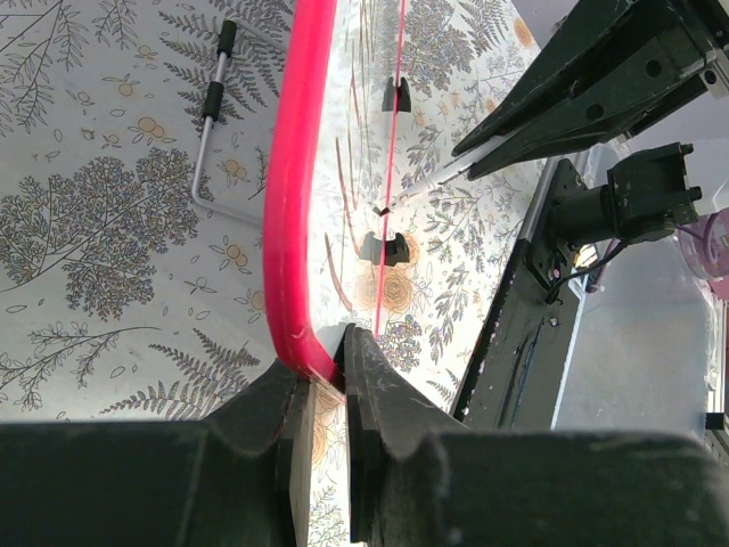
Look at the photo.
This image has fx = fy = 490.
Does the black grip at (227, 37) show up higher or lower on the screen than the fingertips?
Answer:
higher
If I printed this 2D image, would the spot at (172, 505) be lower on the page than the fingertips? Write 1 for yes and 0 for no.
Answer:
1
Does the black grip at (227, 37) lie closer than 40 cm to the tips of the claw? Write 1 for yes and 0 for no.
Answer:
1
